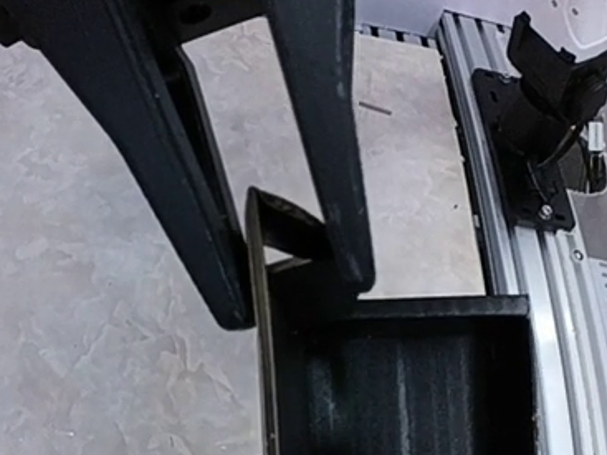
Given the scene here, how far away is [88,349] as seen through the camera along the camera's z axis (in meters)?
0.347

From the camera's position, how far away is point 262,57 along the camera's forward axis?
545 millimetres

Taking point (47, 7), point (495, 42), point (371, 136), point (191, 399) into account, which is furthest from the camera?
point (495, 42)

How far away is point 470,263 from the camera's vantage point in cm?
44.5

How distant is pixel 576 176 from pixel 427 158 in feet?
0.515

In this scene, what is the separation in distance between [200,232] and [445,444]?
0.456 ft

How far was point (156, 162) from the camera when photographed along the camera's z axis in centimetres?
8.2

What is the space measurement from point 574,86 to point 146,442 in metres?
0.397

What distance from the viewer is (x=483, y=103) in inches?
21.82

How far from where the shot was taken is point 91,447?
0.311m

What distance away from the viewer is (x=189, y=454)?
0.322 metres

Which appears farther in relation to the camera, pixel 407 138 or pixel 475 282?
pixel 407 138

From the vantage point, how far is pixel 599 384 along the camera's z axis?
1.311 ft

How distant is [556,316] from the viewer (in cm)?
42.9

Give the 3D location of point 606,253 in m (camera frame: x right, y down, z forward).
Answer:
(0.272, 0.019, 0.479)

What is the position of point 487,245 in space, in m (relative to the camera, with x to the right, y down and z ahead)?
(0.149, 0.013, 0.461)

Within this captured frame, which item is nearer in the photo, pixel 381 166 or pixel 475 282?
pixel 475 282

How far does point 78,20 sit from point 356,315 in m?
0.129

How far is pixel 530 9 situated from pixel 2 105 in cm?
43.8

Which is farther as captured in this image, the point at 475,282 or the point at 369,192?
the point at 369,192

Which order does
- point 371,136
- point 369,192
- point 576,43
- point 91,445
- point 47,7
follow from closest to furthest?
point 47,7 → point 91,445 → point 576,43 → point 369,192 → point 371,136

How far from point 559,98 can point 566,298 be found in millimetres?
160

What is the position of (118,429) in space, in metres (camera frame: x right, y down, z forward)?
(-0.110, 0.119, 0.322)
